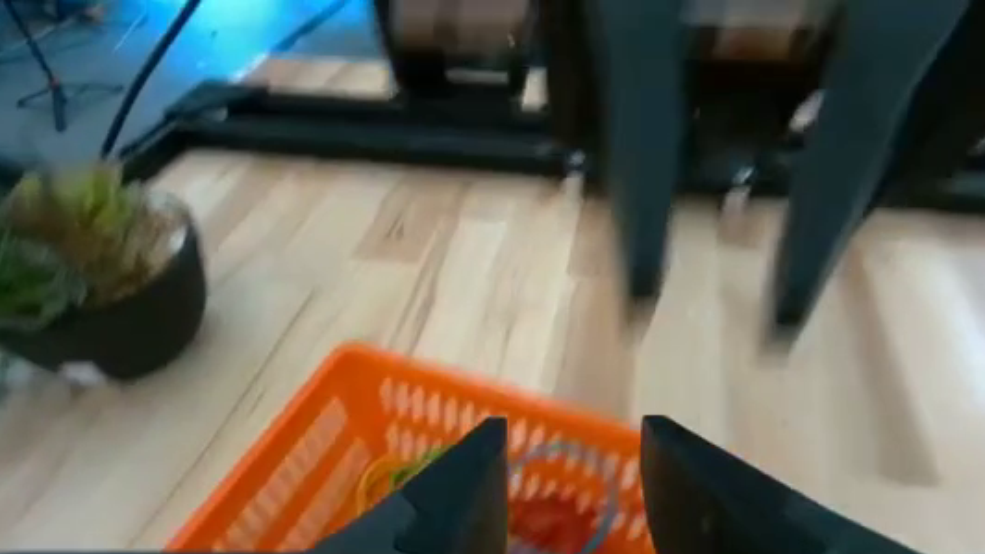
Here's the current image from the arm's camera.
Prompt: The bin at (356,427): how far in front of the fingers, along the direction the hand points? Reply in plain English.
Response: Counting only the direction the gripper points, the bin at (356,427) is ahead of the jaw tips by 118 millimetres.

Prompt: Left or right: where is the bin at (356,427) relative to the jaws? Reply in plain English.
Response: The lateral correction needed for the bin at (356,427) is to the left.

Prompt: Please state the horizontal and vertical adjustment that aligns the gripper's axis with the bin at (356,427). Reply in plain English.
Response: Aligning the claw with the bin at (356,427) in the gripper's frame takes 79 millimetres left and 60 millimetres down.

